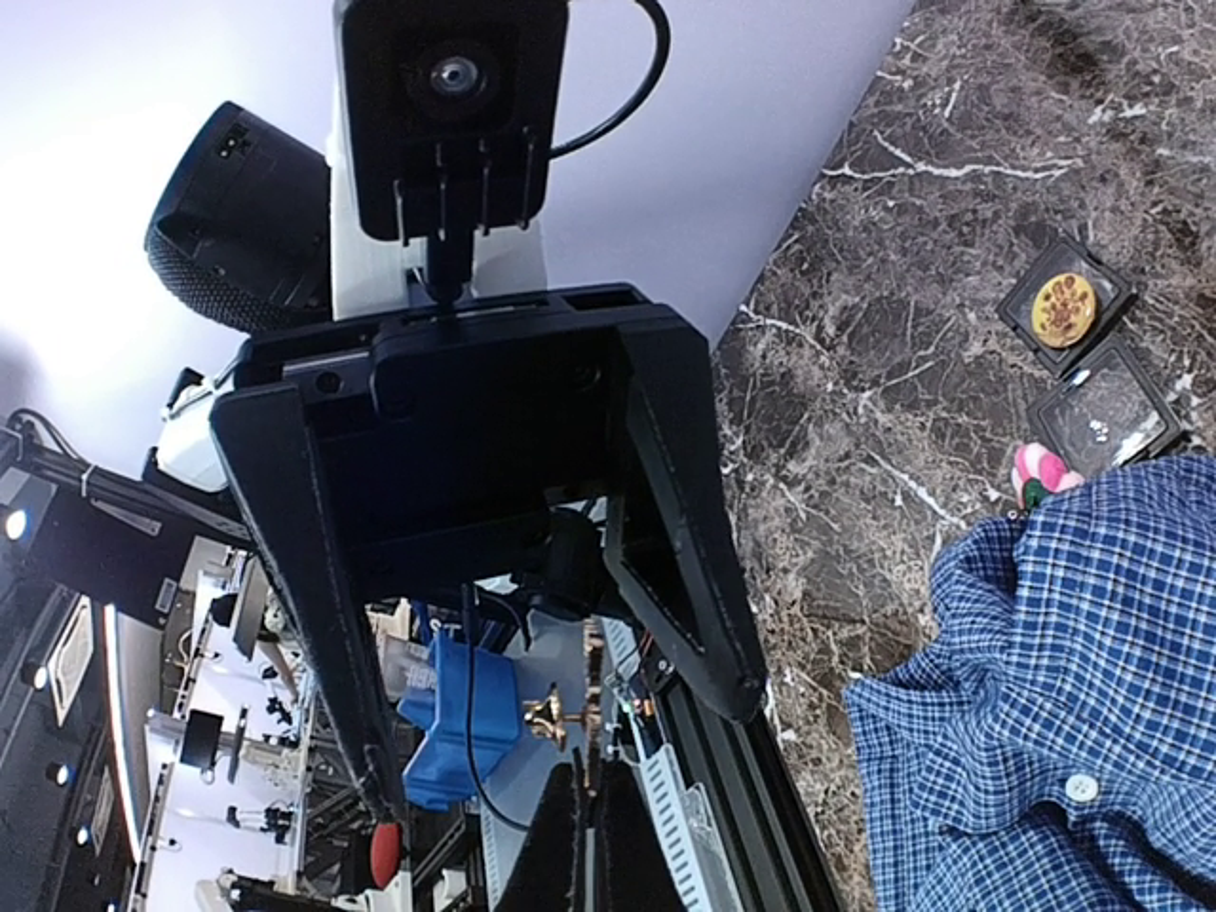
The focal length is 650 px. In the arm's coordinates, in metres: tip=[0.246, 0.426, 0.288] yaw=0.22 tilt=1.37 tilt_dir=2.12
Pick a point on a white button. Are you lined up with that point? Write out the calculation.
White button: at (1083, 797)
Going straight down, the gripper lands at: (1056, 796)
Offset right in the image: about 0.010 m
Offset up in the image: about -0.004 m
Image right, in the arm's axes = (cos(yaw), sin(yaw)) = (cos(0.22), sin(0.22)) = (0.976, 0.218)
Image up, in the arm's axes = (-sin(yaw), cos(yaw)) = (-0.218, 0.976)
Move = offset right * image right + offset up * image up = 0.010 * (0.976, 0.218) + (-0.004) * (-0.218, 0.976) = (0.011, -0.002) m
Target = tip + move = (0.246, 0.426) + (0.011, -0.002) = (0.257, 0.424) m
Distance to move = sqrt(0.011^2 + (-0.002)^2) = 0.011 m
Lined up (within 0.02 m)? 0.011 < 0.02, so yes
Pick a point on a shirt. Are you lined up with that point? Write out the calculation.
Shirt: at (1036, 755)
Going straight down, the gripper lands at: (1056, 796)
Offset right in the image: about 0.013 m (measured in the arm's xy plane; from this camera angle, the point appears left of the landing spot)
Offset up in the image: about 0.011 m
Image right, in the arm's axes = (cos(yaw), sin(yaw)) = (cos(0.22), sin(0.22)) = (0.976, 0.218)
Image up, in the arm's axes = (-sin(yaw), cos(yaw)) = (-0.218, 0.976)
Move = offset right * image right + offset up * image up = 0.013 * (0.976, 0.218) + 0.011 * (-0.218, 0.976) = (0.010, 0.014) m
Target = tip + move = (0.246, 0.426) + (0.010, 0.014) = (0.256, 0.440) m
Distance to move = sqrt(0.010^2 + 0.014^2) = 0.017 m
Lined up (within 0.02 m)? 0.017 < 0.02, so yes
